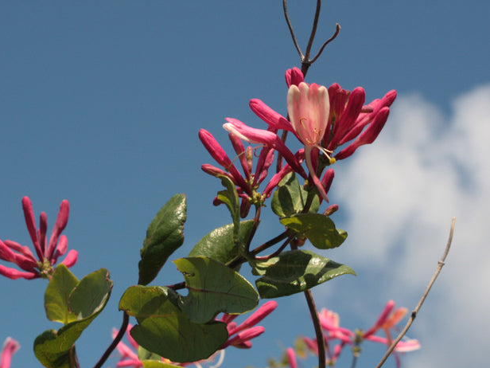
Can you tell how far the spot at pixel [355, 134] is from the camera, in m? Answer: about 0.432m
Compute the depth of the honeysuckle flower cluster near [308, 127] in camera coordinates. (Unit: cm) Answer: about 42.4cm
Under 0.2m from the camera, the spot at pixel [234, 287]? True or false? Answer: false
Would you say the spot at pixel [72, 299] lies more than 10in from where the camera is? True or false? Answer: true
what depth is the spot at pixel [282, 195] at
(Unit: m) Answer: about 0.442m
